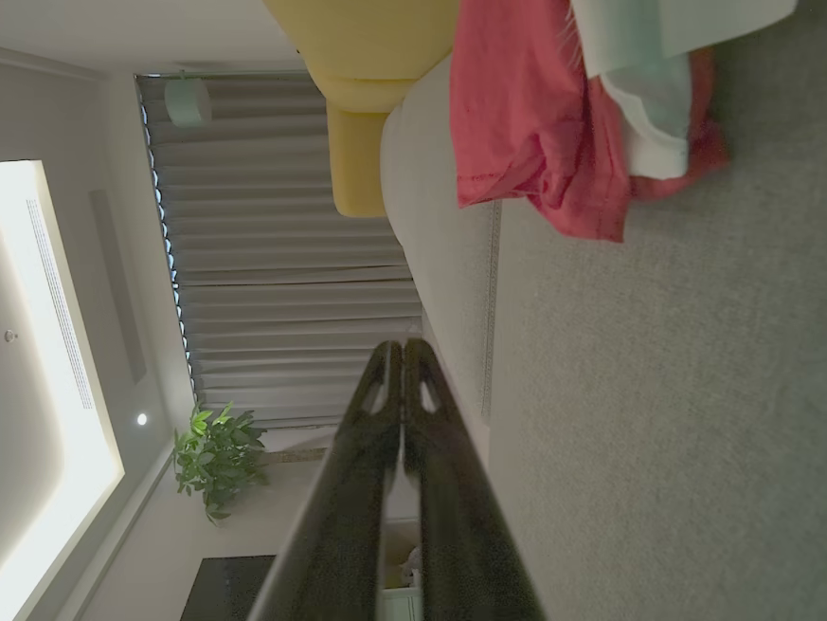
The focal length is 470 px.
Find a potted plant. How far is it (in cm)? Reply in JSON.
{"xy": [219, 447], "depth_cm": 336.0}
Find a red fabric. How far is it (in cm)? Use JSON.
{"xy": [534, 117], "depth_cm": 16.6}
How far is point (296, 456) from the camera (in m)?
3.554
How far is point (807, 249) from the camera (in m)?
0.114
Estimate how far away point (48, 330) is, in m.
2.780
